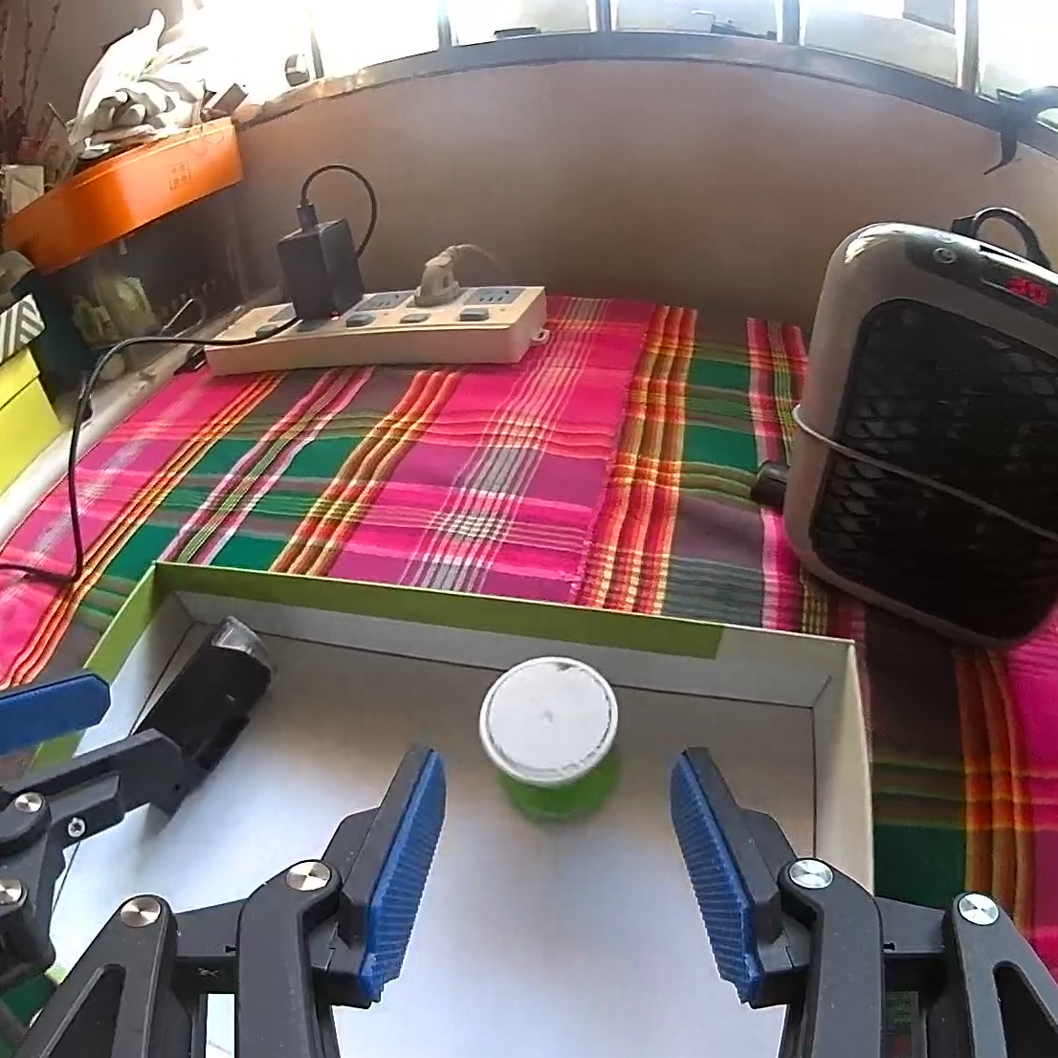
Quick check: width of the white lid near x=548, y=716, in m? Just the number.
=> 0.03
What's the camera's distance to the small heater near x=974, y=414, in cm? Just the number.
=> 13
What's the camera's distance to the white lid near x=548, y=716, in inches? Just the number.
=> 6
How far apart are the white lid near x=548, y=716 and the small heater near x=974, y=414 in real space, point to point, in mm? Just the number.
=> 145
